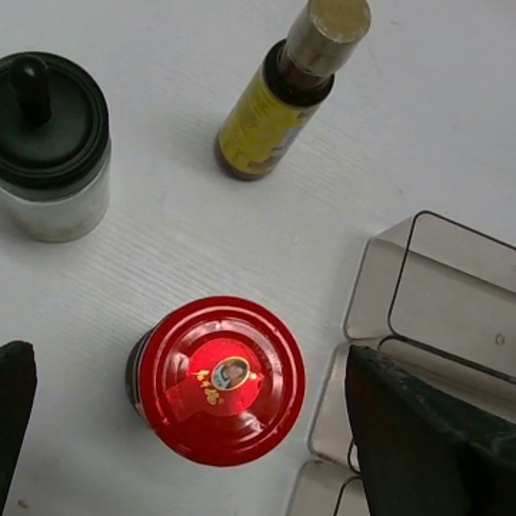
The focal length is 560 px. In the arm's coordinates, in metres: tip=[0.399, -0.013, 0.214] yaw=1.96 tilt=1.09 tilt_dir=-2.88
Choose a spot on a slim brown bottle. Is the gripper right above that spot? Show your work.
Slim brown bottle: at (288, 95)
Where the gripper would land: (155, 368)
Offset right in the image ≈ 0.065 m
Offset up in the image ≈ 0.131 m
Image right, in the arm's axes = (cos(yaw), sin(yaw)) = (cos(1.96), sin(1.96)) = (-0.379, 0.925)
Image up, in the arm's axes = (-sin(yaw), cos(yaw)) = (-0.925, -0.379)
Move = offset right * image right + offset up * image up = 0.065 * (-0.379, 0.925) + 0.131 * (-0.925, -0.379) = (-0.146, 0.010) m
New position = tip + move = (0.399, -0.013) + (-0.146, 0.010) = (0.253, -0.003) m
Distance to move = sqrt((-0.146)^2 + 0.010^2) = 0.146 m
Lined up (within 0.02 m)? 0.146 >= 0.02, so no
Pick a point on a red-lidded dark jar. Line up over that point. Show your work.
Red-lidded dark jar: at (219, 380)
Where the gripper would land: (155, 368)
Offset right in the image ≈ 0.025 m
Offset up in the image ≈ -0.005 m
Image right, in the arm's axes = (cos(yaw), sin(yaw)) = (cos(1.96), sin(1.96)) = (-0.379, 0.925)
Image up, in the arm's axes = (-sin(yaw), cos(yaw)) = (-0.925, -0.379)
Move = offset right * image right + offset up * image up = 0.025 * (-0.379, 0.925) + (-0.005) * (-0.925, -0.379) = (-0.005, 0.025) m
New position = tip + move = (0.399, -0.013) + (-0.005, 0.025) = (0.394, 0.012) m
Distance to move = sqrt((-0.005)^2 + 0.025^2) = 0.025 m
Lined up to begin with (within 0.02 m)? 0.025 >= 0.02, so no
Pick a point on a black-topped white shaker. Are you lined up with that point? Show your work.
Black-topped white shaker: at (37, 145)
Where the gripper would land: (155, 368)
Offset right in the image ≈ -0.049 m
Offset up in the image ≈ 0.096 m
Image right, in the arm's axes = (cos(yaw), sin(yaw)) = (cos(1.96), sin(1.96)) = (-0.379, 0.925)
Image up, in the arm's axes = (-sin(yaw), cos(yaw)) = (-0.925, -0.379)
Move = offset right * image right + offset up * image up = -0.049 * (-0.379, 0.925) + 0.096 * (-0.925, -0.379) = (-0.070, -0.082) m
New position = tip + move = (0.399, -0.013) + (-0.070, -0.082) = (0.329, -0.095) m
Distance to move = sqrt((-0.070)^2 + (-0.082)^2) = 0.108 m
Lined up (within 0.02 m)? 0.108 >= 0.02, so no
